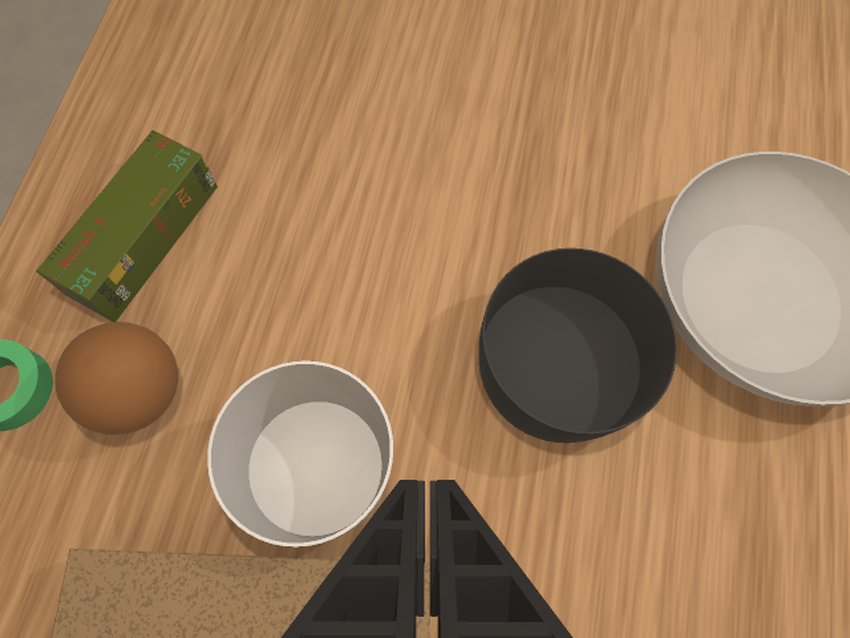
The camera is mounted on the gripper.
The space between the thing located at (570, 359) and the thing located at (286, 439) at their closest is 67 mm.
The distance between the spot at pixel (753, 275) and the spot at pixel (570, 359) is 149 mm.
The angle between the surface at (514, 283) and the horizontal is 86 deg.
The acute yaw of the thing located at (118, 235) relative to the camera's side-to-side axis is 62 deg.
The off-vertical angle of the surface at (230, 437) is 5 deg.
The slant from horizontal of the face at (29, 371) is 1 deg.
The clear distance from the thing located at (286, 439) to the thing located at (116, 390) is 45 mm.
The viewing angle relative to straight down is 20 deg.
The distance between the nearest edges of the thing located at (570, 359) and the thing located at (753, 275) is 8 mm.
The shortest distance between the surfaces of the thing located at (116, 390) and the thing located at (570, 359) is 184 mm.
